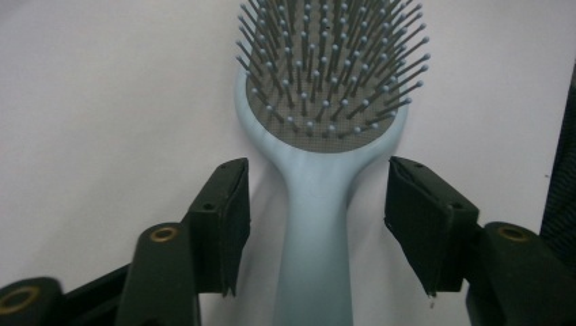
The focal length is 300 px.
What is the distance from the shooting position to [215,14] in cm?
15.7

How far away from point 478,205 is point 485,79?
0.067m

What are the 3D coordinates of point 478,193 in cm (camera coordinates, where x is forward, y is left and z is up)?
(12.4, -8.1, -1.3)

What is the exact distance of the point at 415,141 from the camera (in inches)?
5.18

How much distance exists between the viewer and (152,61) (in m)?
0.143

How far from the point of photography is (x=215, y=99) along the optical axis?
0.136 metres

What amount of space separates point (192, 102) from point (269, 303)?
0.301 ft

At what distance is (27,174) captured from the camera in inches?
4.70

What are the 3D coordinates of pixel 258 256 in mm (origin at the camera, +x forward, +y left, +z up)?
(111, 11, -35)

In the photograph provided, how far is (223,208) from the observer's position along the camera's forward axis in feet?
0.233

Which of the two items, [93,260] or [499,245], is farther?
[93,260]

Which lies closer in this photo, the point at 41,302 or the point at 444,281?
the point at 41,302

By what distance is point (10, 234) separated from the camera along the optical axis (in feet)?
0.362

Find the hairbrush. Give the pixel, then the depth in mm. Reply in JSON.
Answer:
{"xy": [319, 177], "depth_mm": 106}

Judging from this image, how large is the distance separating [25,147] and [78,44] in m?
0.058

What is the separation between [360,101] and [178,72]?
0.305ft

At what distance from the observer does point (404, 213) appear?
3.36 inches

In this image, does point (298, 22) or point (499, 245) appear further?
point (298, 22)
